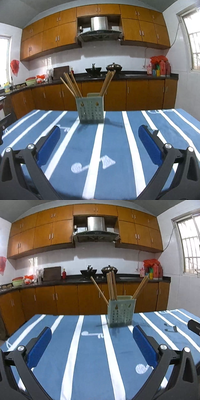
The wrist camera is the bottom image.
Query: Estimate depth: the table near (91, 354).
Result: 0.30 m.
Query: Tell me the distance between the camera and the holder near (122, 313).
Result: 0.46 m.
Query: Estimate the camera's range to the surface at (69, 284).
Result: 1.51 m.
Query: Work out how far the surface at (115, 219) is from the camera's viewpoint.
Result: 1.58 m.
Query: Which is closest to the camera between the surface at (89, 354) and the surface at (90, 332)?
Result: The surface at (89, 354).
